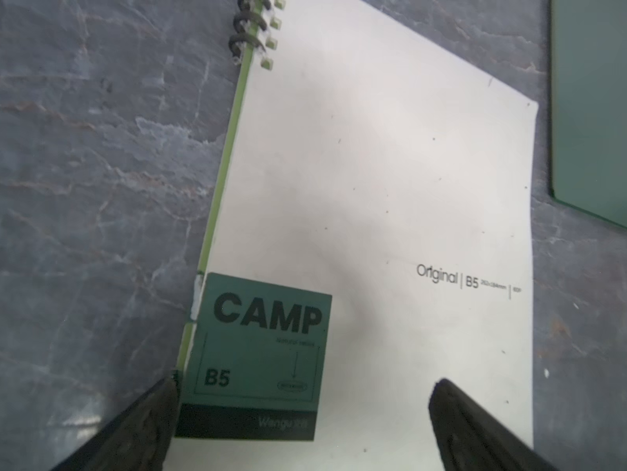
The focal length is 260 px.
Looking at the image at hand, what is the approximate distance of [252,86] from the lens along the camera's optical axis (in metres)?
0.122

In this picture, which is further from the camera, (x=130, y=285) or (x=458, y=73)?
(x=458, y=73)

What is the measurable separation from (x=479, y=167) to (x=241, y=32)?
0.154 metres

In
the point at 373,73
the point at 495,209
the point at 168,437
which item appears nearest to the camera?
the point at 168,437

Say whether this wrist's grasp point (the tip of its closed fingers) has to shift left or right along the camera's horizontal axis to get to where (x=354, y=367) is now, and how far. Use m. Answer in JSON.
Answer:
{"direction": "right", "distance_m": 0.021}

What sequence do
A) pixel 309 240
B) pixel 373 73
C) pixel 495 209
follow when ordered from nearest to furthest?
pixel 309 240, pixel 373 73, pixel 495 209

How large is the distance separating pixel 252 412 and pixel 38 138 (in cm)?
12.4

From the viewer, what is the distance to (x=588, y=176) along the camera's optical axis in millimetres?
211

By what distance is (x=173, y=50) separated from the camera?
11.2 cm

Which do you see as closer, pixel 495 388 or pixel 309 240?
pixel 309 240

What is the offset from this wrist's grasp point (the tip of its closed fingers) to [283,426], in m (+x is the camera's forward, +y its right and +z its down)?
(0.011, -0.009, 0.021)

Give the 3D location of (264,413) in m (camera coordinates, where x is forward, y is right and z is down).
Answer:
(0.104, -0.020, 0.066)

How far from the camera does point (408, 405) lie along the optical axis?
12.8cm

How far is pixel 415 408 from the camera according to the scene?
13.0cm

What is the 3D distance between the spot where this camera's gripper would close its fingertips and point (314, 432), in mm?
30

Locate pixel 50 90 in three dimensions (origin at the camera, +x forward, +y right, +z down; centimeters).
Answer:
(9.6, -9.8, -5.1)

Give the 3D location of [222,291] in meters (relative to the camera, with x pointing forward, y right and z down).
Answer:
(0.106, -0.037, 0.022)

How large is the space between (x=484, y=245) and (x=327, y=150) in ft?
0.366

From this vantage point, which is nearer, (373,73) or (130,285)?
(130,285)

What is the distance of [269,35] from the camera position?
0.127 metres

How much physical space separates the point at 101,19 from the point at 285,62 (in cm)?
7.6

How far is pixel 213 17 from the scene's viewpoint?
120 mm

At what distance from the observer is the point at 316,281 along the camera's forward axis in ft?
0.394

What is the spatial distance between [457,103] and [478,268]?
0.096 m

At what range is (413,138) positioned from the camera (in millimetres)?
152

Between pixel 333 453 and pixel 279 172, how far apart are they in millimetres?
117

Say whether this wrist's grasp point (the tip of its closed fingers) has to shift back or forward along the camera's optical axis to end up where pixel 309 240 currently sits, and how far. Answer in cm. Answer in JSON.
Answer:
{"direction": "forward", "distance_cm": 2.8}
